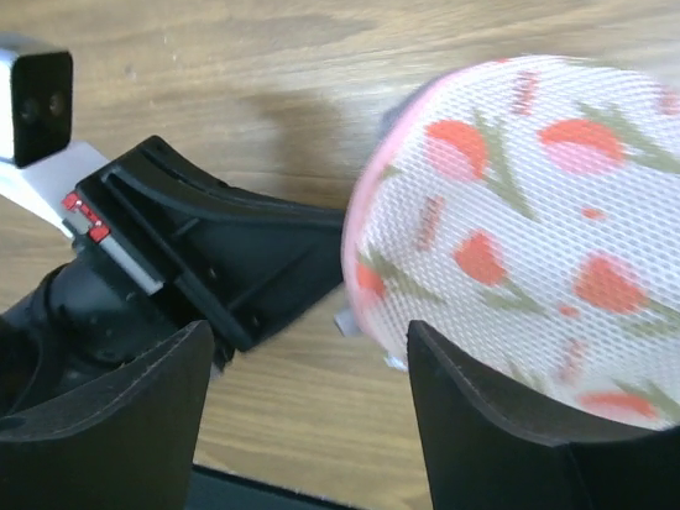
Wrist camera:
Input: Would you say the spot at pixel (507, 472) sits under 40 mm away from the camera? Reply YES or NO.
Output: NO
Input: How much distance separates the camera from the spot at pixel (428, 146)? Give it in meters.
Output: 0.198 m
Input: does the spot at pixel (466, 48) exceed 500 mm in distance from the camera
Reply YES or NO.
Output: NO
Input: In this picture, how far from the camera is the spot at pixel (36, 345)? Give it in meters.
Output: 0.211 m
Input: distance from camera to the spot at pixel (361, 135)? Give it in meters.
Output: 0.284 m
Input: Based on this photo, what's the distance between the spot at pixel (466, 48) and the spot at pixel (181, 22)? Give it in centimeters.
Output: 18.2 cm
